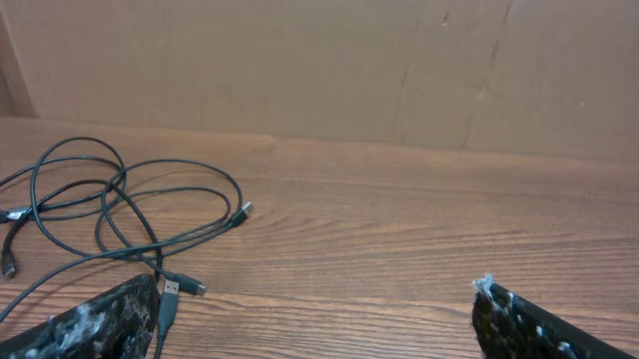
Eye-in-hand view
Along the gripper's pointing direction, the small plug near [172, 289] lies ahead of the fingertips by 13.8 centimeters.
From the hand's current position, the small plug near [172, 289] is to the left.
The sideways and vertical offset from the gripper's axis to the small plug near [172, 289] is 12.8 centimeters to the left and 13.6 centimeters down.
